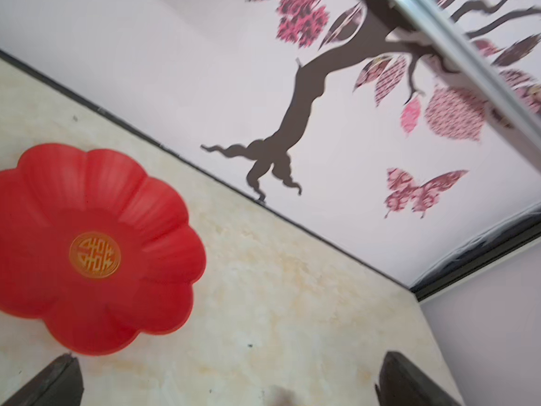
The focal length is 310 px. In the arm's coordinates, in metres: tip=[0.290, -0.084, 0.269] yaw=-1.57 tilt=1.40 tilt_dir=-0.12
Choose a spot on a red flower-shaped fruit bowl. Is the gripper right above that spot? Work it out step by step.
Red flower-shaped fruit bowl: pixel (83, 247)
Going straight down, the gripper lands: below the image
Error right in the image ≈ -0.042 m
Error up in the image ≈ 0.220 m
Image right, in the arm's axes = (cos(yaw), sin(yaw)) = (cos(-1.57), sin(-1.57)) = (0.001, -1.000)
Image up, in the arm's axes = (-sin(yaw), cos(yaw)) = (1.000, 0.001)
Move = error right * image right + error up * image up = -0.042 * (0.001, -1.000) + 0.220 * (1.000, 0.001) = (0.220, 0.042) m
New position = tip + move = (0.290, -0.084) + (0.220, 0.042) = (0.510, -0.042) m
Distance to move = sqrt(0.220^2 + 0.042^2) = 0.224 m
Lined up (within 0.02 m)? 0.224 >= 0.02, so no
